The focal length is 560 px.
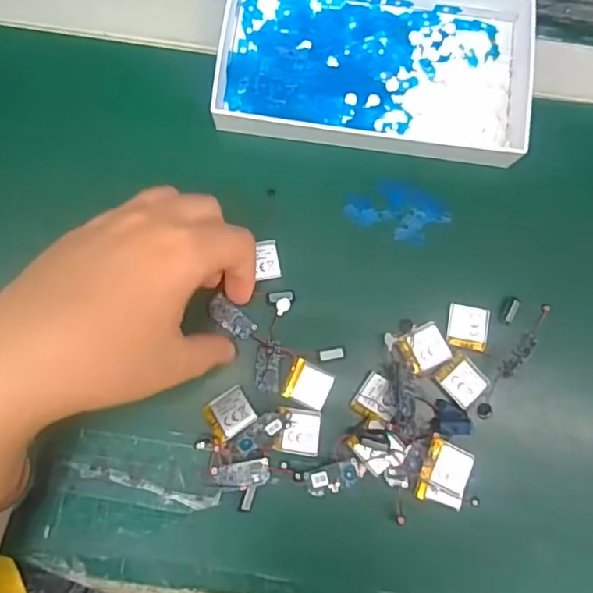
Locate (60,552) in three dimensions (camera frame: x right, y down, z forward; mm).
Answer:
(-116, 124, 289)

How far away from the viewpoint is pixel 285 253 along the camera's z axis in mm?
309

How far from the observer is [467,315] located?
307mm

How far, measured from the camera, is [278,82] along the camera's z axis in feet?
1.056

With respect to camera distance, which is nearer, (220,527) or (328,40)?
(220,527)

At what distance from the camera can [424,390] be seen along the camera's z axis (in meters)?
0.311

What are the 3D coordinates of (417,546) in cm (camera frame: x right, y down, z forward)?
(5.9, 12.1, 29.2)

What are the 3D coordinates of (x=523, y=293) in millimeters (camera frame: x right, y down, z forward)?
(125, -3, 311)

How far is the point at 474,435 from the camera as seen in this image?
0.295 m

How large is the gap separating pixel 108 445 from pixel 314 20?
26.7 centimetres

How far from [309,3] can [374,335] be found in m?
0.204

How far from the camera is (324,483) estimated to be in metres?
0.288

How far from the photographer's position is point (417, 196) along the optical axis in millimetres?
321

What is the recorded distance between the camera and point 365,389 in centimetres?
30.0

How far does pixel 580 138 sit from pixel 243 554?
0.971 feet

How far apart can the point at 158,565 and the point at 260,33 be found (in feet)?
0.970

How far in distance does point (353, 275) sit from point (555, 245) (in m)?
0.116

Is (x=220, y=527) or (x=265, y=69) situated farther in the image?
(x=265, y=69)

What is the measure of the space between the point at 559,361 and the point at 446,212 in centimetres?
10.0

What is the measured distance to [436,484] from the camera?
287 millimetres
